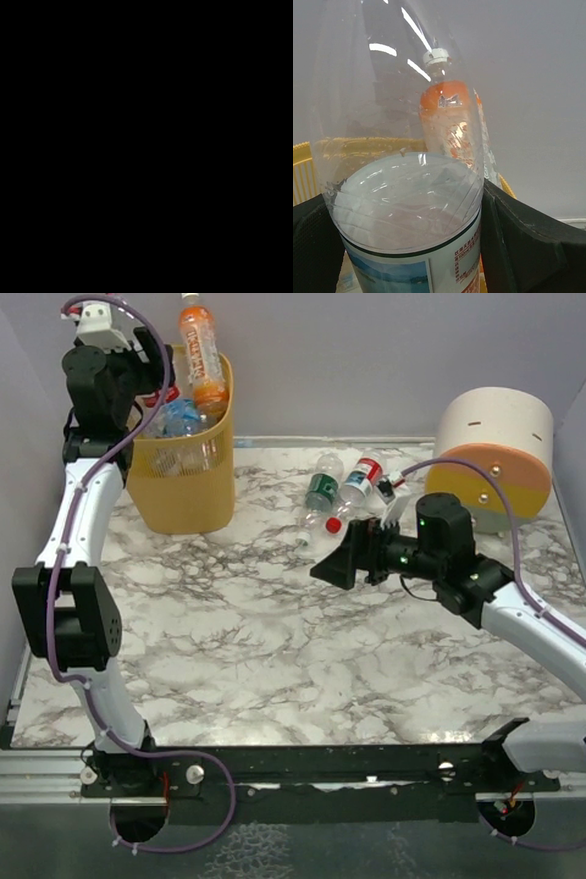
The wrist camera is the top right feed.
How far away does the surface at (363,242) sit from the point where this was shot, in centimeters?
about 9.1cm
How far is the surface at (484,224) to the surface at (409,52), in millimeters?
about 222mm
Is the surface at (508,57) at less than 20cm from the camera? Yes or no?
no
